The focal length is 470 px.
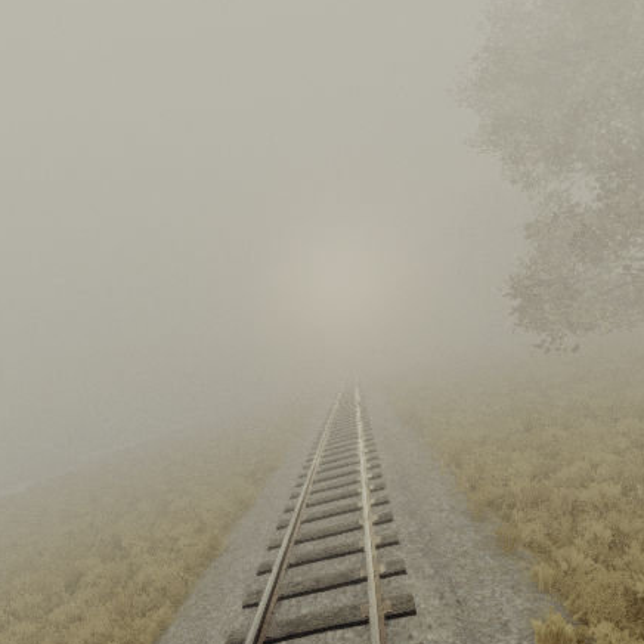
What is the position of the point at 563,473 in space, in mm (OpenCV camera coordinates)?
(4869, 3085, 10383)

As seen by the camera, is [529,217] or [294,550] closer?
[294,550]

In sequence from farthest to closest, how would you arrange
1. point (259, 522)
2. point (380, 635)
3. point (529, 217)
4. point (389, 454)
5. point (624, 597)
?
point (529, 217) → point (389, 454) → point (259, 522) → point (624, 597) → point (380, 635)

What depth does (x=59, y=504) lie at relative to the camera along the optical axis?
2394cm

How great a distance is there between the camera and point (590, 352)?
28044 mm

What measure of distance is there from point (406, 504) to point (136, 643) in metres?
5.54

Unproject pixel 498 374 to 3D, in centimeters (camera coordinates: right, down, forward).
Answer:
(1016, 304, 2908)

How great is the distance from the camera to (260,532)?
35.9 ft

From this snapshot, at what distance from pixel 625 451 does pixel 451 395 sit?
13.2 meters

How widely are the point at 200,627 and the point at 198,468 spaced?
668 inches

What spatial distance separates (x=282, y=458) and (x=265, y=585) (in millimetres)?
13062

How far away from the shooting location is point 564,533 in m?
8.05

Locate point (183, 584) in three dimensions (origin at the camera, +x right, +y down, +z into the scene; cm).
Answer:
(-275, 514, 931)

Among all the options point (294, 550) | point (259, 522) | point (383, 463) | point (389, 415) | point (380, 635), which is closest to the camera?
point (380, 635)

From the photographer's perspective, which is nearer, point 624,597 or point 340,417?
point 624,597

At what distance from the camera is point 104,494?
2400cm

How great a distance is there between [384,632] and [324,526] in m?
4.34

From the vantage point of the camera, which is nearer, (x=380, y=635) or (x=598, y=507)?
(x=380, y=635)

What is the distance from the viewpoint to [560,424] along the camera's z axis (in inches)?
562
